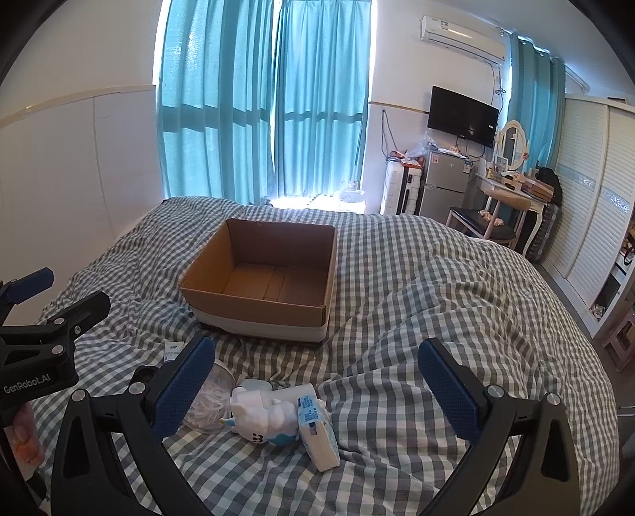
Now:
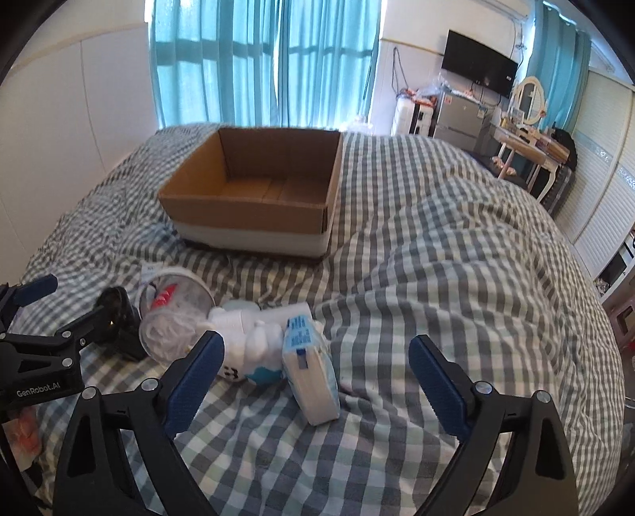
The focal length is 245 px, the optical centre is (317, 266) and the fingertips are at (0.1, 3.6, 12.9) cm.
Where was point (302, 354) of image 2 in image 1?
[313, 425]
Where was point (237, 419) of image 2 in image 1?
[265, 469]
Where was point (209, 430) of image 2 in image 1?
[244, 477]
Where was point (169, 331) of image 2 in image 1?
[201, 405]
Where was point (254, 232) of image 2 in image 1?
[265, 324]
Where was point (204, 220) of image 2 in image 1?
[221, 311]
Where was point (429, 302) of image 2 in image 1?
[407, 381]
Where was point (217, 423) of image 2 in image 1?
[249, 472]
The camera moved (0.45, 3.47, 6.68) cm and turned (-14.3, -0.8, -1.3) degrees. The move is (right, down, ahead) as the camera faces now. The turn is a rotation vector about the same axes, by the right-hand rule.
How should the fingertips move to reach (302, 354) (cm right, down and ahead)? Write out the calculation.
Same point in image 1: (313, 425)
Lens distortion: too large to triangulate
Estimated depth: about 12.1 cm
Right of the camera: about -0.8 cm
Down from the camera: about 4.5 cm
Offset = (right, down, depth) - fingertips = (-0.8, 4.5, 12.1) - (0.1, 3.6, 12.9) = (-0.9, 0.9, -0.8) cm
Would closing now pinch that exact spot? yes
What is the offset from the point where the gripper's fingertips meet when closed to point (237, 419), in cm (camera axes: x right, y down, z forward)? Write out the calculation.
Same point in image 1: (265, 469)
Lens distortion: too large to triangulate
Estimated depth: about 13.2 cm
Right of the camera: about -5.3 cm
Down from the camera: about 10.1 cm
Offset = (right, down, depth) - fingertips = (-5.3, 10.1, 13.2) - (0.1, 3.6, 12.9) = (-5.4, 6.5, 0.3) cm
Would closing now pinch that exact spot? no
